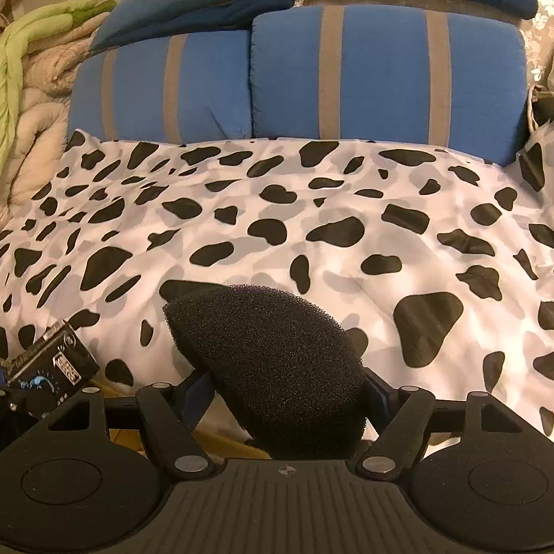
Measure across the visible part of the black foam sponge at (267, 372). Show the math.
Actual span ≈ 5.6 cm
Edges: (227, 405), (333, 319)
Span in the image = √((333 - 227)² + (405 - 319)²) = 136 px
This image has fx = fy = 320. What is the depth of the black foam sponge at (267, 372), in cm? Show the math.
Depth = focal length × actual span / span in the image = 320 × 5.6 / 136 = 13.2 cm
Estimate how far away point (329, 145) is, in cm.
59.8
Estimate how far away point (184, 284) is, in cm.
39.1
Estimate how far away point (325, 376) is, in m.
0.119
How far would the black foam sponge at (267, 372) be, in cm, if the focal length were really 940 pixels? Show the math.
Depth = focal length × actual span / span in the image = 940 × 5.6 / 136 = 38.7 cm
